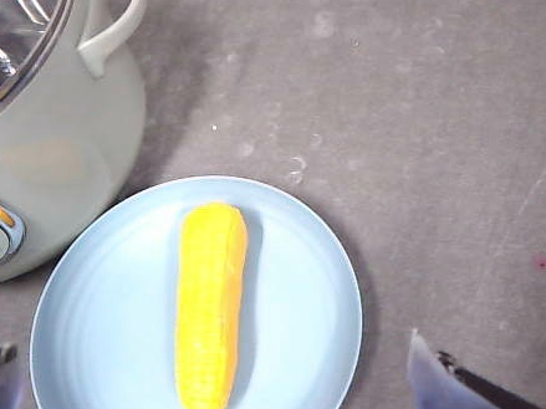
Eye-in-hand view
> From fingertips to the corn located at 210,310, what's the distance (metres)?
Approximately 0.177 metres.
